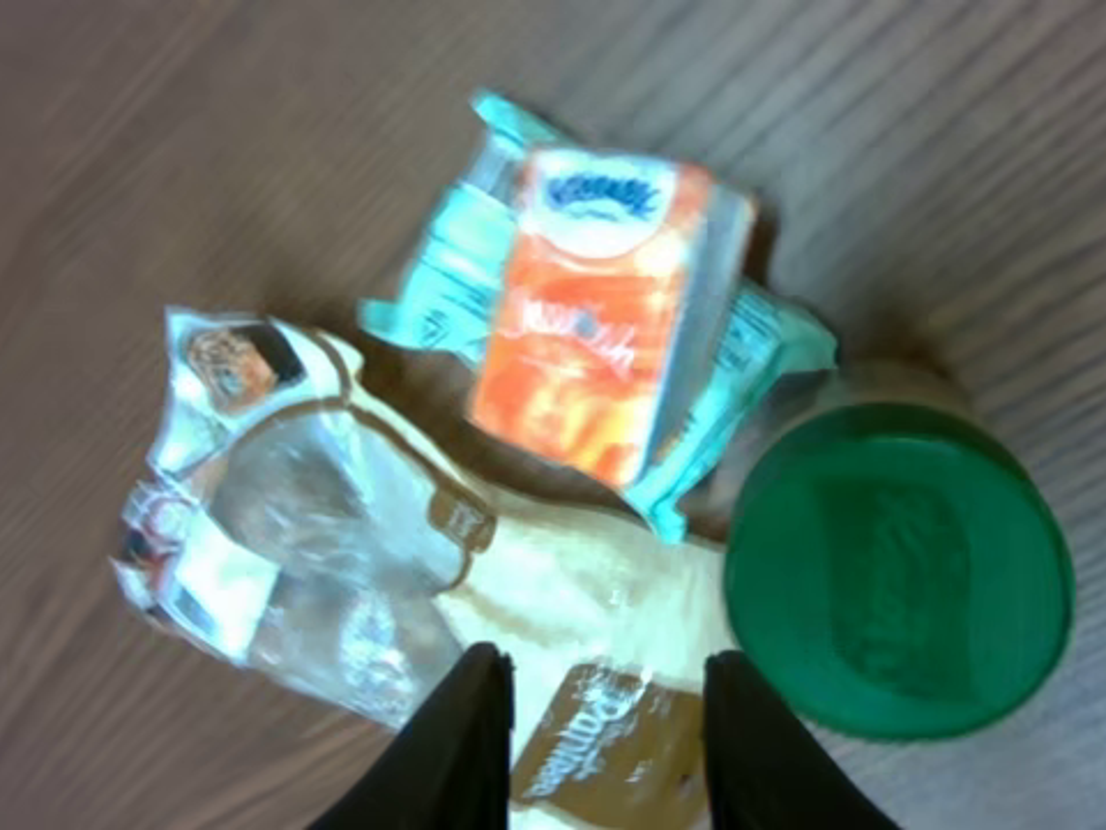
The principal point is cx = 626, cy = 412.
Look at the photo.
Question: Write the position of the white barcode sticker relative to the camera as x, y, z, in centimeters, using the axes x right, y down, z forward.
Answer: (-12.3, 5.5, 22.1)

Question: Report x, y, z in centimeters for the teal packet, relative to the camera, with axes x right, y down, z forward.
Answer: (3.9, -1.7, 19.0)

